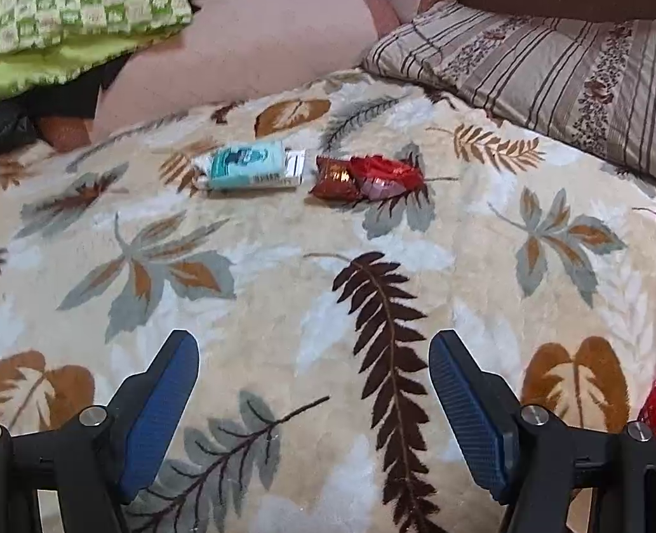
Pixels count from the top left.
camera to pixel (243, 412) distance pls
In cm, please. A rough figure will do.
21cm.
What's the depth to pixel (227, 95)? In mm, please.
I'd estimate 639mm.
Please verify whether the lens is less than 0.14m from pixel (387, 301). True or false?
false
